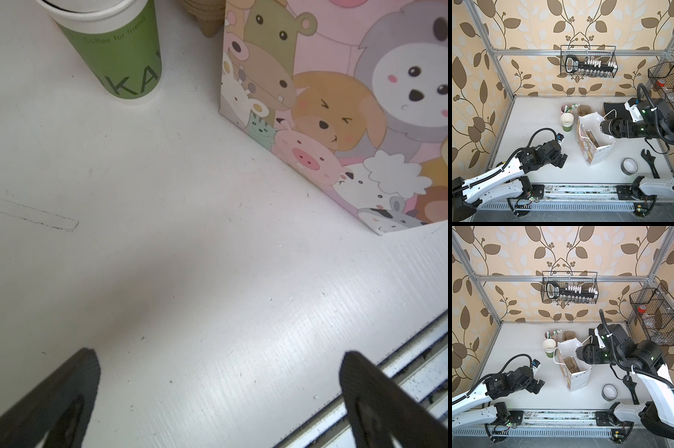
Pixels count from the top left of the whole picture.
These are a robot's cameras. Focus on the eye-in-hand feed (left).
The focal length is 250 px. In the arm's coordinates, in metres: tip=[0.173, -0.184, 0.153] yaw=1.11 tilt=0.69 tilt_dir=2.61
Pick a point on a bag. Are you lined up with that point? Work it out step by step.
Bag: pixel (406, 97)
Spot straight below the gripper: (209, 317)
Gap right in the image ~ 0.104 m
Gap up in the image ~ 0.121 m
Image right, in the arm's axes = (cos(yaw), sin(yaw)) = (cos(1.11), sin(1.11)) = (0.445, 0.896)
Image up, in the arm's axes = (-sin(yaw), cos(yaw)) = (-0.896, 0.445)
Move = gap right * image right + gap up * image up = 0.104 * (0.445, 0.896) + 0.121 * (-0.896, 0.445) = (-0.062, 0.147) m
New position = tip + move = (0.173, -0.184) + (-0.062, 0.147) = (0.111, -0.037) m
Length of the move = sqrt((-0.062)**2 + 0.147**2) = 0.160 m
Lined up (within 0.02 m)? 0.160 >= 0.02, so no
